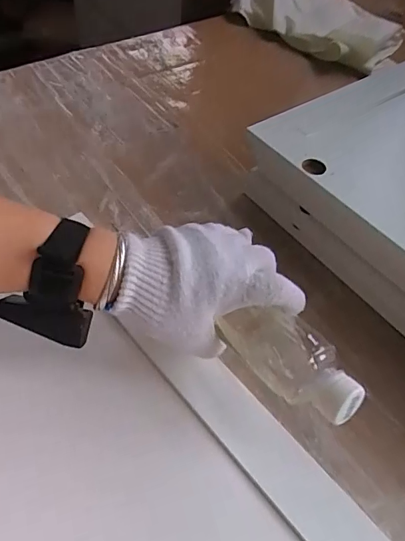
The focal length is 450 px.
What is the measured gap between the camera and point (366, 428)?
1.360ft

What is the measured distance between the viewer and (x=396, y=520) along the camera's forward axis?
0.368m

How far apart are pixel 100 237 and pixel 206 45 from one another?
0.664 metres

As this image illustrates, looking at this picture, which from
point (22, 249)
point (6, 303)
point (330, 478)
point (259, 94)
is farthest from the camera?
point (259, 94)

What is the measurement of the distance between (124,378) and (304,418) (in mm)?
167

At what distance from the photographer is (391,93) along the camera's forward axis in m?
0.576

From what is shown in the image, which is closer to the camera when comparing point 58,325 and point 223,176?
point 58,325

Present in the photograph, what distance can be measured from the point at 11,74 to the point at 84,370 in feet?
1.812

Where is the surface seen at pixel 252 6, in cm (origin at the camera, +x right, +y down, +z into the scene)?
(10.0, -53.0, 88.0)

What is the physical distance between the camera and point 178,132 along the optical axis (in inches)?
25.63

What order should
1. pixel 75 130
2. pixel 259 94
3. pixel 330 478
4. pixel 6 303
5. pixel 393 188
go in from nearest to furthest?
pixel 6 303
pixel 330 478
pixel 393 188
pixel 75 130
pixel 259 94

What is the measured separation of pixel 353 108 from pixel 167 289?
1.171ft

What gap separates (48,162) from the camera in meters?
0.604

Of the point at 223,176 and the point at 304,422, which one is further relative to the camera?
the point at 223,176

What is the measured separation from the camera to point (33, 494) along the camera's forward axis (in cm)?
38.0

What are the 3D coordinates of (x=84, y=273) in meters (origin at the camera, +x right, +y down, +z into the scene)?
(-0.085, 0.002, 0.320)

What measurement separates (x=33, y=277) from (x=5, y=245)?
30 millimetres

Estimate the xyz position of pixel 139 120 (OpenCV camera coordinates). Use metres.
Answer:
(-0.094, -0.226, 0.662)

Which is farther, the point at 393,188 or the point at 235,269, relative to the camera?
the point at 393,188

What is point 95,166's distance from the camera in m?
0.603

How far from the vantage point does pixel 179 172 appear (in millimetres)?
592

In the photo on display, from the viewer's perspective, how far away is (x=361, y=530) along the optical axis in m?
0.363

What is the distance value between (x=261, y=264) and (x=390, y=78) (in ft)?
1.267
